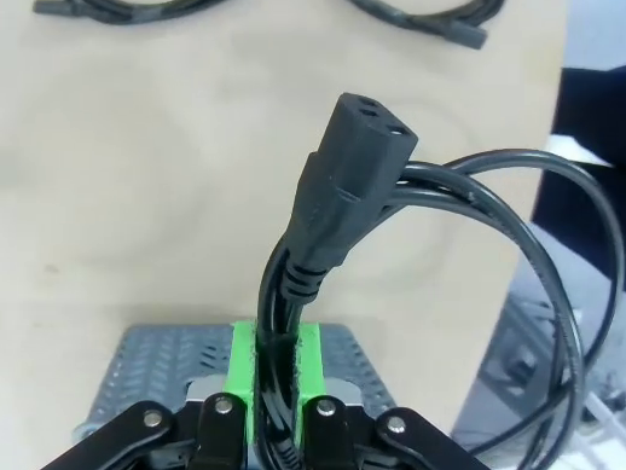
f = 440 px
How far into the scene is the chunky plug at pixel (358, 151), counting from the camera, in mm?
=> 95 millimeters
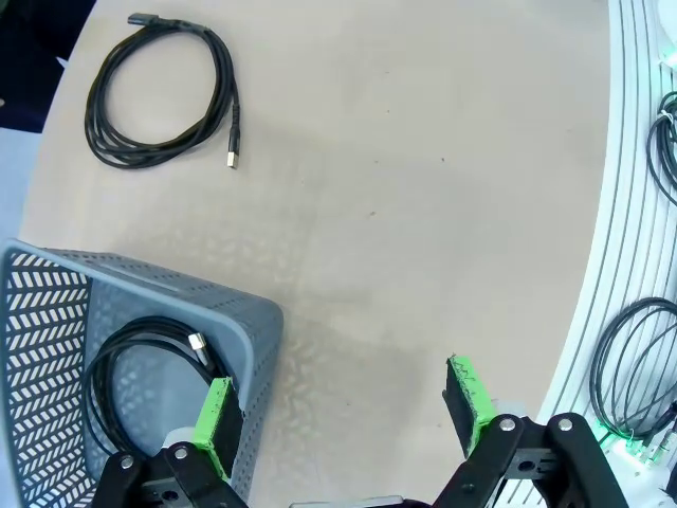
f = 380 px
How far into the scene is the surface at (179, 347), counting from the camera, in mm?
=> 327 millimeters
